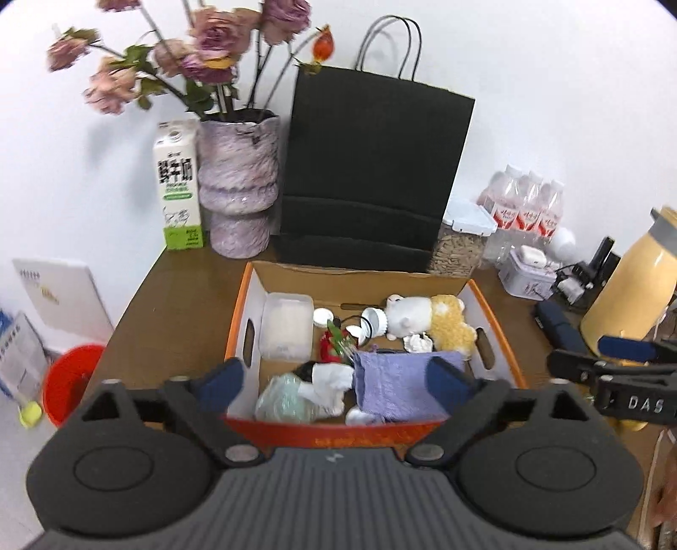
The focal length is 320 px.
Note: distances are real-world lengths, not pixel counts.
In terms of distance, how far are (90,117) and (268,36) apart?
46.9 centimetres

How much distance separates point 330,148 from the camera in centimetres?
41.6

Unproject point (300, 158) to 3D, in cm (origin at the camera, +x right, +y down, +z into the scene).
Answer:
(-5.1, -17.8, 42.3)

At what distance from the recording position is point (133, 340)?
0.363 m

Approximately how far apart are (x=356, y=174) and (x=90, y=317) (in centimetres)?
94.2

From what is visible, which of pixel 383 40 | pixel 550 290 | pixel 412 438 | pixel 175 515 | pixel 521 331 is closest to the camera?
pixel 175 515

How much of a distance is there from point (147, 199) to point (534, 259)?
795mm

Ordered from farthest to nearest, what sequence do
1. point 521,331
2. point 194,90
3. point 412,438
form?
1. point 521,331
2. point 194,90
3. point 412,438

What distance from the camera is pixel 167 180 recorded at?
0.442 m

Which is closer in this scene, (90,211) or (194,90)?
(194,90)

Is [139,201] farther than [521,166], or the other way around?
[139,201]

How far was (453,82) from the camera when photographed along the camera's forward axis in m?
0.428

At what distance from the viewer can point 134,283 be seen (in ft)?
2.337

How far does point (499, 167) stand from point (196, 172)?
0.548 m

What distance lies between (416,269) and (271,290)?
25.3 cm

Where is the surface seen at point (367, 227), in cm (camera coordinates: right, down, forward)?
(4.9, -8.8, 49.3)

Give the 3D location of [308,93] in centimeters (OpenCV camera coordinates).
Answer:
(-3.7, -25.4, 36.8)

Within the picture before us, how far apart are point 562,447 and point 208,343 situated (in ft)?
1.317

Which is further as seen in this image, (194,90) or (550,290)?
(550,290)

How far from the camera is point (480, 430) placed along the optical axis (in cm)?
6.6

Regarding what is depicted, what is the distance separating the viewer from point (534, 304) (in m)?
0.543

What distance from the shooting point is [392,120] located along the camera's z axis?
1.271 feet

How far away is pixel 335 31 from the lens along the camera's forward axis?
379 mm
